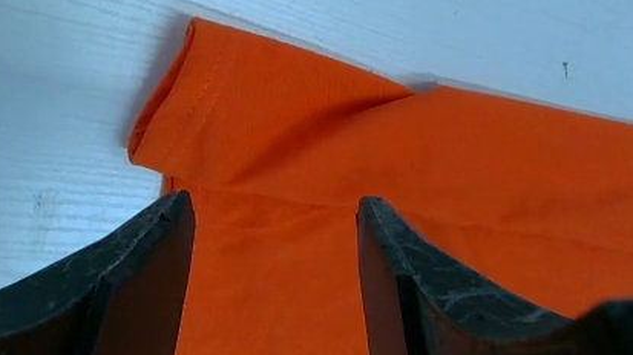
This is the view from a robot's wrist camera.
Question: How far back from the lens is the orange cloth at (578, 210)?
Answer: I'd say 35.6 centimeters.

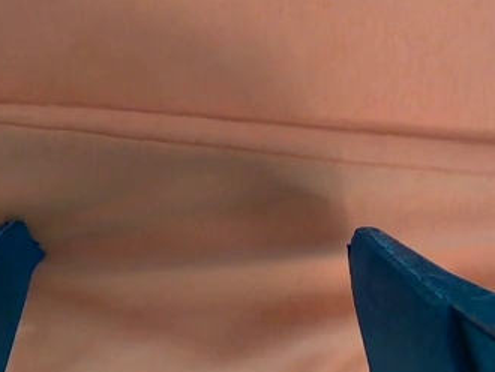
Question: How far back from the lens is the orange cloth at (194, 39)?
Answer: I'd say 14.1 centimeters.

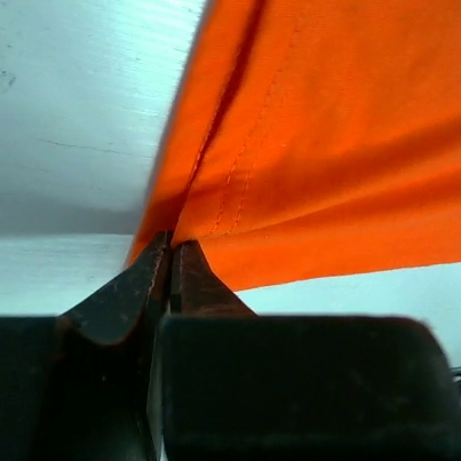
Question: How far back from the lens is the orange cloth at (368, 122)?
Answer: I'd say 14.2 centimeters.

